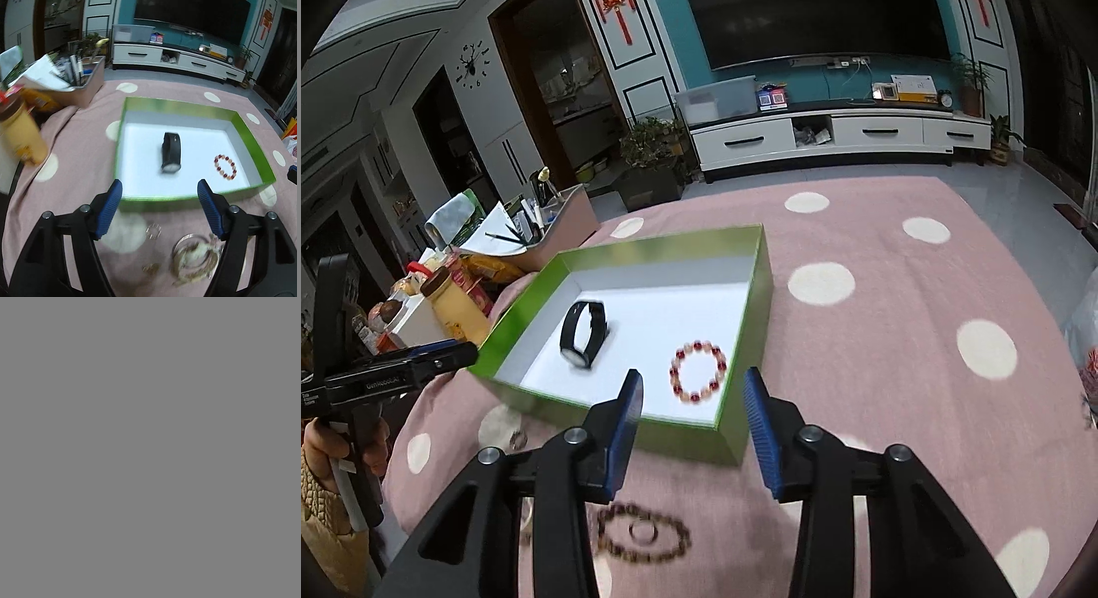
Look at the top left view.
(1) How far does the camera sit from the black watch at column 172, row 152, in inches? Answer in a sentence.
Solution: The camera sees the black watch at column 172, row 152 at a depth of 8.8 in.
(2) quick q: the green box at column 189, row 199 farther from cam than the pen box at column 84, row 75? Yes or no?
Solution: No
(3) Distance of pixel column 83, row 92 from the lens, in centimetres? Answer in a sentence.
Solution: Looking through the camera, pixel column 83, row 92 is about 30.8 cm away.
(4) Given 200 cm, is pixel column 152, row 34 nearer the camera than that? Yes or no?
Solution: Yes
